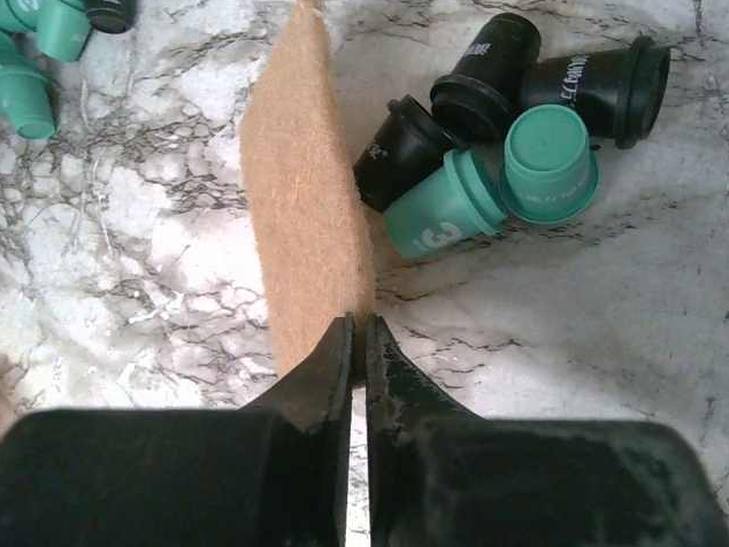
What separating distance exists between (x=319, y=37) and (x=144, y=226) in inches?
6.94

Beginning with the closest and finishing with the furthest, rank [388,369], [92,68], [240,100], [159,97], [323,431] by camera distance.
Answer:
[323,431]
[388,369]
[240,100]
[159,97]
[92,68]

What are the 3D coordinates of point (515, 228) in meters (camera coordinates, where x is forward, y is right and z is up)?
(0.184, 0.062, 0.019)

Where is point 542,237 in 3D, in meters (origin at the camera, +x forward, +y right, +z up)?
(0.179, 0.071, 0.014)

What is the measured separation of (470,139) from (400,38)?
0.070 m

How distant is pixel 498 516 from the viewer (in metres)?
0.029

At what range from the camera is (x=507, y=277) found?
0.183 meters

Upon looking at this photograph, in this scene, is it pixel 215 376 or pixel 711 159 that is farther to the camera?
pixel 215 376

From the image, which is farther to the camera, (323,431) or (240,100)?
(240,100)

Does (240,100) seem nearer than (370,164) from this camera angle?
No

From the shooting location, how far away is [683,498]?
0.098 ft

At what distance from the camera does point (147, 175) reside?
0.282 metres

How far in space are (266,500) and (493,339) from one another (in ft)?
0.519

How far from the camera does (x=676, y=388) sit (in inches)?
6.10

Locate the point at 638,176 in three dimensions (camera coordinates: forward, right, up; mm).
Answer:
(167, 103, 36)

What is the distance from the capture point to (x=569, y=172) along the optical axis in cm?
14.2

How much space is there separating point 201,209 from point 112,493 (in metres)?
0.247

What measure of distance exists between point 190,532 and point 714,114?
0.202 meters

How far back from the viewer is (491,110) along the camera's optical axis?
0.163m

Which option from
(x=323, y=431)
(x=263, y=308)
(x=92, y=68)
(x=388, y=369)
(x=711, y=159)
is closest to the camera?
(x=323, y=431)

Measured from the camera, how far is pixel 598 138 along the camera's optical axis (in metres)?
0.174

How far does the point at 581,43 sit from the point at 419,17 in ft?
0.247

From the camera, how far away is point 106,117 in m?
0.307
